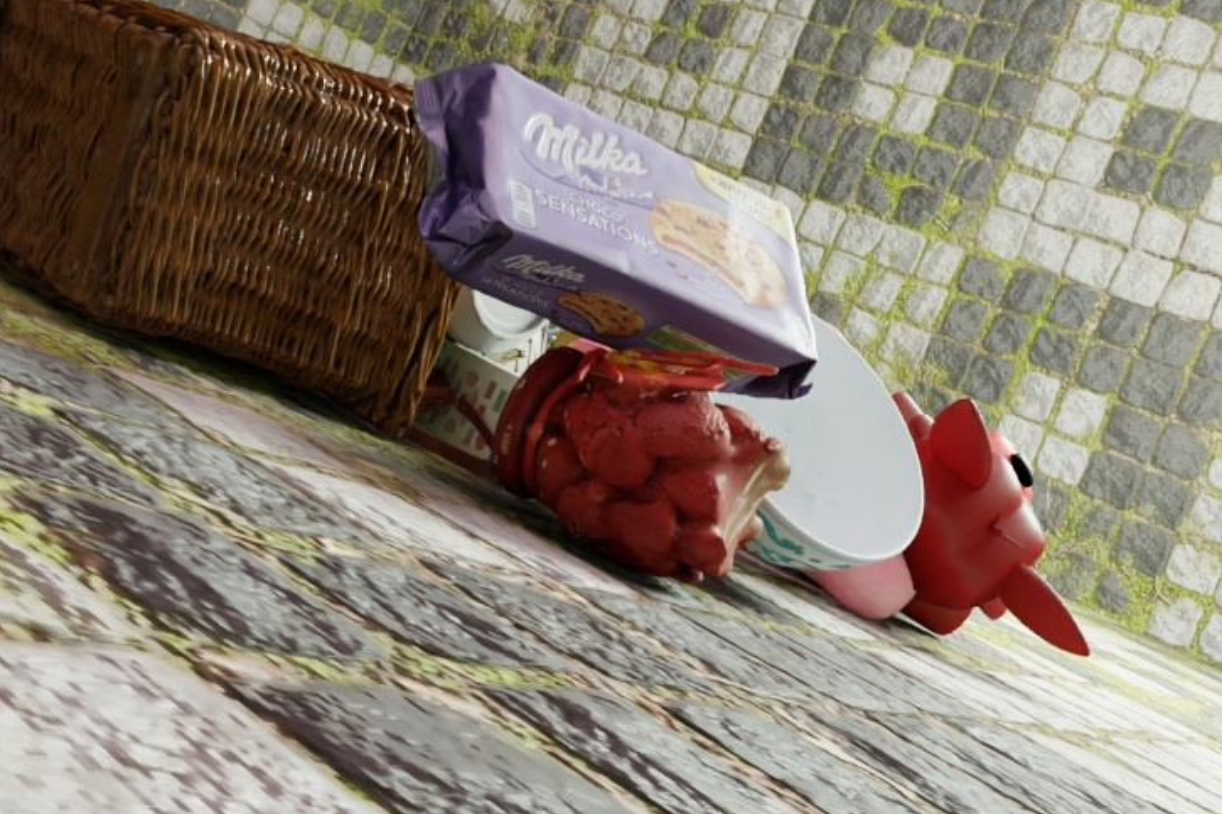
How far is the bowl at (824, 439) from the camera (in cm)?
77.2
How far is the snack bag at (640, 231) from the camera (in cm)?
68.2
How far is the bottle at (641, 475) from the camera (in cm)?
65.0
